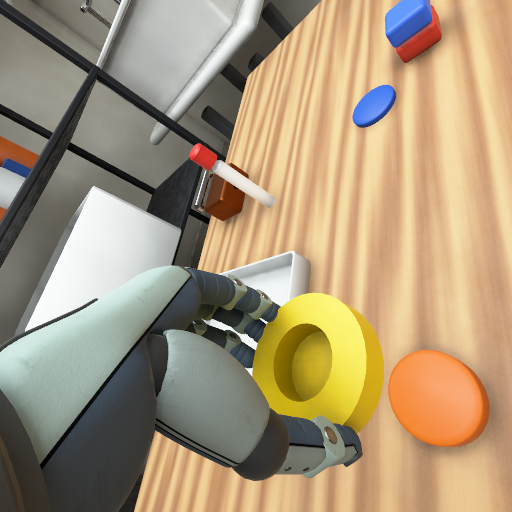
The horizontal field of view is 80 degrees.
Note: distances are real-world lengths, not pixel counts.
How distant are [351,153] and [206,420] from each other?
0.434m

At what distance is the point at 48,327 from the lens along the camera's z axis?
2.73 inches

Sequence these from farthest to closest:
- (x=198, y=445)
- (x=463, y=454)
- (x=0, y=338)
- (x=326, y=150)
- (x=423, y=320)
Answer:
(x=0, y=338), (x=326, y=150), (x=423, y=320), (x=463, y=454), (x=198, y=445)

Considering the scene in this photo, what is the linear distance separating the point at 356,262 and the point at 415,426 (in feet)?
0.569

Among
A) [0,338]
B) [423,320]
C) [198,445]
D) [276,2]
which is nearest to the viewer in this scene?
[198,445]

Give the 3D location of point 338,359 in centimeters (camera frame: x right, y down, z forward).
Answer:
(3.5, 4.4, 13.0)

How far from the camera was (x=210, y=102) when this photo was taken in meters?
2.607

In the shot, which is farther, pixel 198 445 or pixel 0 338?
pixel 0 338

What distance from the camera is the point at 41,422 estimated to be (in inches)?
1.96

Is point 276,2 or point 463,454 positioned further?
point 276,2

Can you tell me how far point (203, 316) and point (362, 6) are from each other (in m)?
0.695

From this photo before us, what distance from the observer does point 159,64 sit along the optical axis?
1399 millimetres

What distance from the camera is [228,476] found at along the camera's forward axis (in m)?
0.373

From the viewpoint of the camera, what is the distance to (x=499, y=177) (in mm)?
272

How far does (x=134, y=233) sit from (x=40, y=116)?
1.557m

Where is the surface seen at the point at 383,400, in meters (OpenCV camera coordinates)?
(0.114, 0.129, 0.272)

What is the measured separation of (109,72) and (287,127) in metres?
1.321

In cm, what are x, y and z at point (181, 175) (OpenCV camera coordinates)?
(-41.2, -44.6, 168.5)

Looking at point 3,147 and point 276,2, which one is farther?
point 276,2

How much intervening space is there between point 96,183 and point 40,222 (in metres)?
0.449

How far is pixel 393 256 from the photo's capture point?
1.053 ft

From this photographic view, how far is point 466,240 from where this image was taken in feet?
0.893

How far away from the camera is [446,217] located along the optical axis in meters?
0.294
